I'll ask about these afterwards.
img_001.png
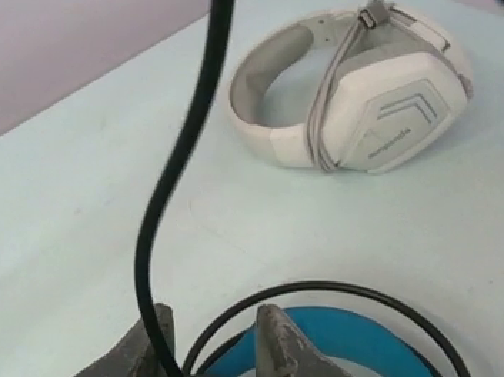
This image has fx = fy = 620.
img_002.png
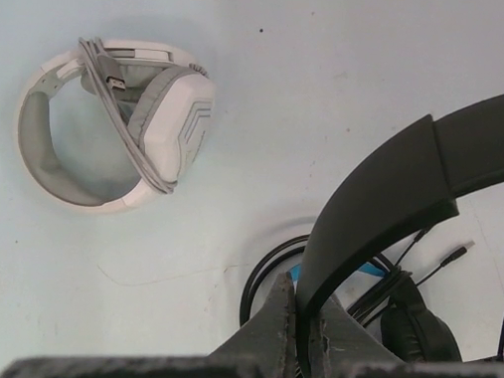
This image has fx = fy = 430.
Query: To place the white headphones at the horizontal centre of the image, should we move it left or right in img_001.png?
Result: left
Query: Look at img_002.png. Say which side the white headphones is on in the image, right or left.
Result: left
